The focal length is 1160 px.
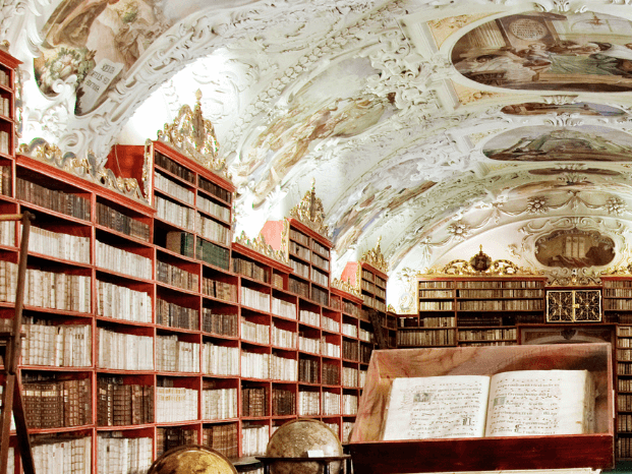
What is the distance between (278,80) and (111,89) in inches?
142

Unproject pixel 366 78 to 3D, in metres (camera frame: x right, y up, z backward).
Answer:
(0.74, 2.29, -16.76)

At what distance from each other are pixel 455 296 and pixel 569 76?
41.7ft

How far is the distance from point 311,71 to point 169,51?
321 cm

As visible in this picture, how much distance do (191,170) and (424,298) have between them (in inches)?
640

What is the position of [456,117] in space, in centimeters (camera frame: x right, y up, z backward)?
(242, 206, -1984)

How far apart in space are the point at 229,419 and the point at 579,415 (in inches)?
410

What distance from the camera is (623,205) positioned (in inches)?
1113

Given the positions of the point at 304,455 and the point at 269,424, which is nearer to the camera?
the point at 304,455

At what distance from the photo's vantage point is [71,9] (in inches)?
426

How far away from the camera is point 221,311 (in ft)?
52.5

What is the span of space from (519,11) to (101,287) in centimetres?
662

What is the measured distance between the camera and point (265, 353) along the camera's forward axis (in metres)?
18.1

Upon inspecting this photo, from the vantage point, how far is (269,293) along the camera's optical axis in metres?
18.0

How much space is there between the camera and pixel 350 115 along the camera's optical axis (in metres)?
17.9

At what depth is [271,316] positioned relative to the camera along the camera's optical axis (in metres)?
18.2

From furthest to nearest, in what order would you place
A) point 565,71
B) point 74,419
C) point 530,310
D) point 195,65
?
1. point 530,310
2. point 565,71
3. point 195,65
4. point 74,419

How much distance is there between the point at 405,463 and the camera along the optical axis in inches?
217

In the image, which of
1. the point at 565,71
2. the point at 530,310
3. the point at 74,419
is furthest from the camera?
the point at 530,310

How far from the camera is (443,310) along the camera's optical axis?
29786 mm

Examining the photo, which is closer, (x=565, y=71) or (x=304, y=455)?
(x=304, y=455)

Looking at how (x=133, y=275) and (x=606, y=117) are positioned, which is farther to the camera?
(x=606, y=117)

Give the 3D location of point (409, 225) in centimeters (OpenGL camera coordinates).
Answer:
(225, 28, -2768)
